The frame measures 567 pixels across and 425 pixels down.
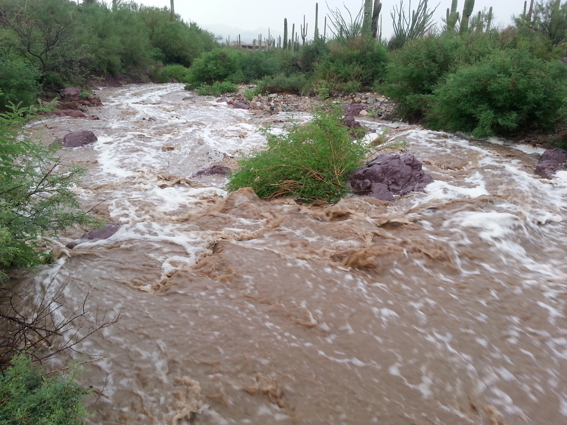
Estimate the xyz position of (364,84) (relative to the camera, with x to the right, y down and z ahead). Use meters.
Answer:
(2.84, -4.46, 13.67)

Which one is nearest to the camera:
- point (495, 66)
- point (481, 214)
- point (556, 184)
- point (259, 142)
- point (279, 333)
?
point (279, 333)

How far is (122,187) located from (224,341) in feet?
13.7

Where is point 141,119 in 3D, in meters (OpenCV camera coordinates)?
(-3.87, -2.55, 10.66)

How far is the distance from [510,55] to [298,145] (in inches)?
192

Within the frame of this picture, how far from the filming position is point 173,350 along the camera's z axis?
94.0 inches

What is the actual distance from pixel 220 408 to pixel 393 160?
13.6ft

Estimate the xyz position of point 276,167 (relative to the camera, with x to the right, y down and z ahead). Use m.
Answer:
(-0.10, -0.59, 5.19)

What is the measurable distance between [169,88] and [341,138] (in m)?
14.9

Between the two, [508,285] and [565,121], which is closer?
[508,285]

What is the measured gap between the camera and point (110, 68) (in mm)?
18234

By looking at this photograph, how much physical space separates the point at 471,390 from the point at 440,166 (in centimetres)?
460

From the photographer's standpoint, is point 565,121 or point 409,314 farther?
point 565,121

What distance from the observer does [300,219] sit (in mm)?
4371

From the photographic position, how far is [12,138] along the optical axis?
3.13 m

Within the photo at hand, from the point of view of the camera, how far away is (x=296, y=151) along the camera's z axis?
5.18 meters

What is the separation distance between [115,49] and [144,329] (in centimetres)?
1890

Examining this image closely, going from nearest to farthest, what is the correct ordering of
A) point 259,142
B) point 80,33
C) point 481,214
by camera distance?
point 481,214 < point 259,142 < point 80,33

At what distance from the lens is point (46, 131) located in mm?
8977

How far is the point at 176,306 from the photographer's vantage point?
2773 millimetres

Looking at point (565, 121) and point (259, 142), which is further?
point (259, 142)

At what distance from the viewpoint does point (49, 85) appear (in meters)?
12.6

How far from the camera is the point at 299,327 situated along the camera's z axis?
2619 millimetres
